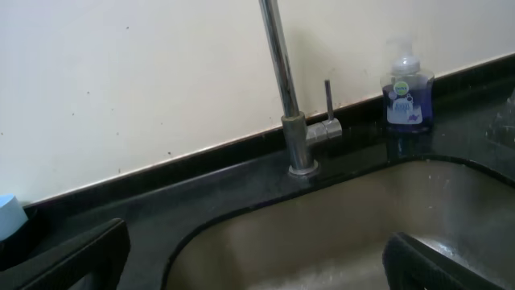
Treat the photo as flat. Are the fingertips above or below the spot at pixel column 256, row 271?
above
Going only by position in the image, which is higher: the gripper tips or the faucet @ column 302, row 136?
the faucet @ column 302, row 136
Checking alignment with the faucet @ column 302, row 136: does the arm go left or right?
right
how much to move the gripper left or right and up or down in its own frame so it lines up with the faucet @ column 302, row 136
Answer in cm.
6.7cm right / 10.4cm down
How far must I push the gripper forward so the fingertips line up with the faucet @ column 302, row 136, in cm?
30.3cm
